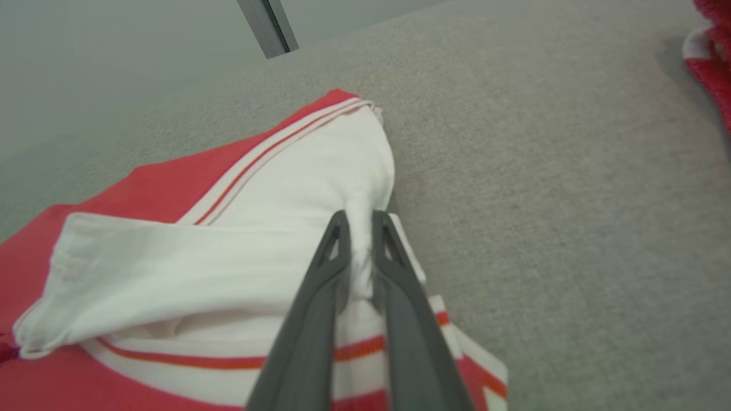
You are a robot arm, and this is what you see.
Q: What's the distance to pixel [550, 392] from the camera position? Round it. Answer in a sentence.
A: The photo places pixel [550, 392] at a depth of 9 centimetres.
Q: What's the distance to pixel [644, 100] from the camera position? Round it. Answer in a sentence.
A: The photo places pixel [644, 100] at a depth of 14 centimetres.
Q: What's the distance to pixel [333, 72] from the camera position? Round it. Answer in a sentence.
A: The photo places pixel [333, 72] at a depth of 23 centimetres.
Q: What's the distance to pixel [305, 36] from the camera position? Round it. Answer in a sentence.
A: The photo places pixel [305, 36] at a depth of 55 centimetres.
